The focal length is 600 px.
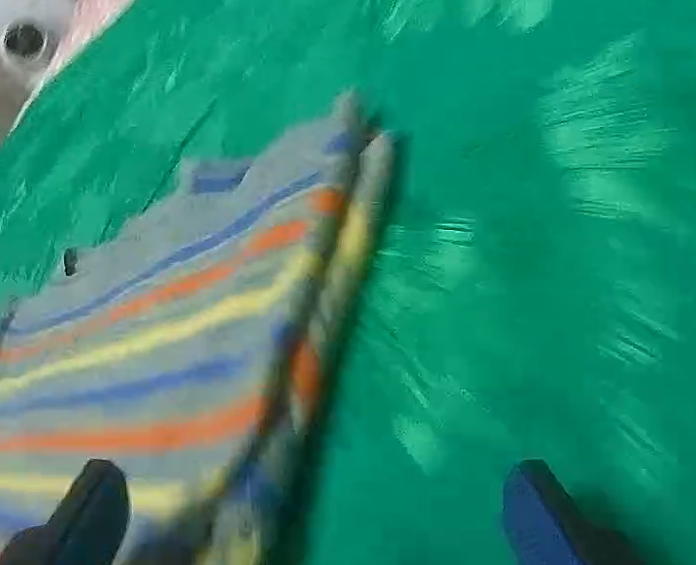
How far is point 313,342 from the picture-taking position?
0.201 meters

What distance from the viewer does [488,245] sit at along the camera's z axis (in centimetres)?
18.3

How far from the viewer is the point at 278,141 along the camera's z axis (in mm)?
281

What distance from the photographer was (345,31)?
325 mm

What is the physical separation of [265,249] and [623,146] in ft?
0.461

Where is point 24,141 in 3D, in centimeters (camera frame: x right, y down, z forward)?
(-57.1, -25.9, 94.5)

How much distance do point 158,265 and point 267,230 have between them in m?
0.096

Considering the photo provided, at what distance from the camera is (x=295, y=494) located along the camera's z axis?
0.182 m

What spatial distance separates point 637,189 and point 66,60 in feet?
4.463

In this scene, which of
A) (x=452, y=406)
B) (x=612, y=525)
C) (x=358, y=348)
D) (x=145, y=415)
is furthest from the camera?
(x=145, y=415)

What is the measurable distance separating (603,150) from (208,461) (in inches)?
6.47

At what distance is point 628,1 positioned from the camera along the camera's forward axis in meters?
0.185

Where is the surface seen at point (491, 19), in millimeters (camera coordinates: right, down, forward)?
(62, -112, 236)

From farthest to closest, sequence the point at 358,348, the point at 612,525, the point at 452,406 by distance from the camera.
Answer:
the point at 358,348 → the point at 452,406 → the point at 612,525

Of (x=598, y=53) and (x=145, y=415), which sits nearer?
(x=598, y=53)

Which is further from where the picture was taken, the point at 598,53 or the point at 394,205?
the point at 394,205

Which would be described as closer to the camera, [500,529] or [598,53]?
[500,529]

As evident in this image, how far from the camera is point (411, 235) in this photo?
20.7cm

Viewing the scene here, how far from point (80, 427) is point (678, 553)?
0.272 metres

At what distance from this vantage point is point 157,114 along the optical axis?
47.6 centimetres

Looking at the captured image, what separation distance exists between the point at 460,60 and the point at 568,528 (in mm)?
200

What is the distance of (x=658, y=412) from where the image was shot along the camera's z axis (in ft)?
0.403

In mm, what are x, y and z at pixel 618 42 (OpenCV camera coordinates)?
(94, -83, 181)
